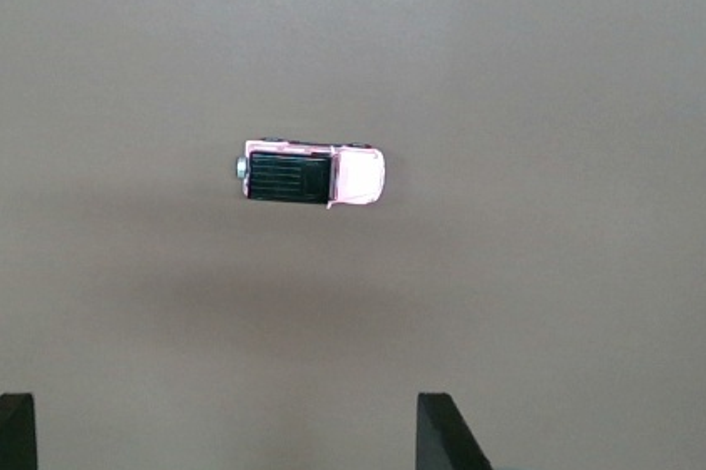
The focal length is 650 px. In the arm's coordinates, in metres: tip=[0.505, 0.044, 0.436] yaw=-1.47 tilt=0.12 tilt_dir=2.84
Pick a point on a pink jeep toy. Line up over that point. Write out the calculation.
Pink jeep toy: pixel (312, 174)
Spot straight below the gripper: (282, 132)
Error right in the image ~ 0.027 m
Error up in the image ~ -0.033 m
Image right, in the arm's axes = (cos(yaw), sin(yaw)) = (cos(-1.47), sin(-1.47)) = (0.101, -0.995)
Image up, in the arm's axes = (-sin(yaw), cos(yaw)) = (0.995, 0.101)
Move = error right * image right + error up * image up = 0.027 * (0.101, -0.995) + (-0.033) * (0.995, 0.101) = (-0.030, -0.030) m
Target = tip + move = (0.505, 0.044) + (-0.030, -0.030) = (0.475, 0.014) m
Distance to move = sqrt((-0.030)**2 + (-0.030)**2) = 0.042 m
Lined up before moving (within 0.02 m)? 0.042 >= 0.02, so no
